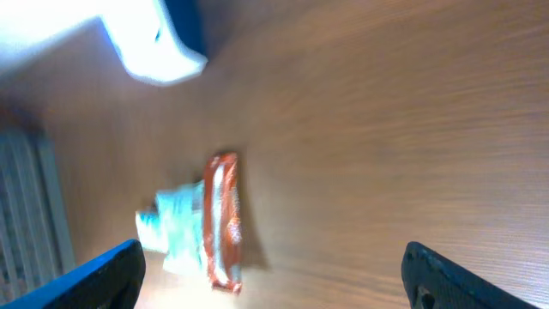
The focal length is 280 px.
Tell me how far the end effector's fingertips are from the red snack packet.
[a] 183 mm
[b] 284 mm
b
